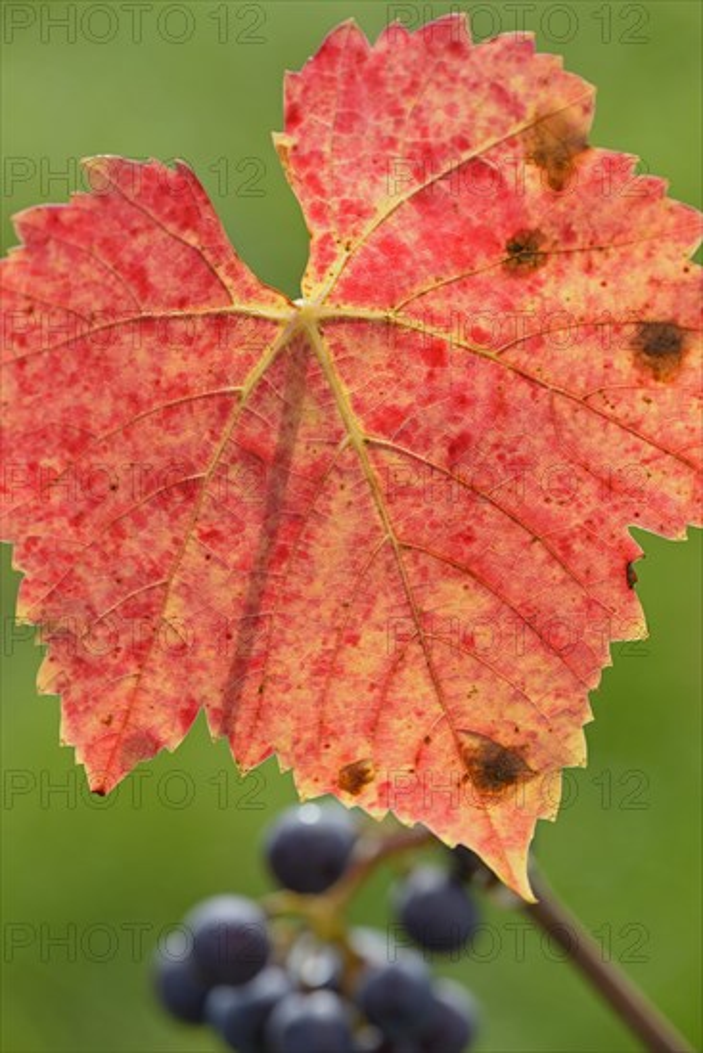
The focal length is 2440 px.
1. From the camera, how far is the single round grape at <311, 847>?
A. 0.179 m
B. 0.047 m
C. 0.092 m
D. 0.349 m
D
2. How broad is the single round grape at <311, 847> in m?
0.014 m.
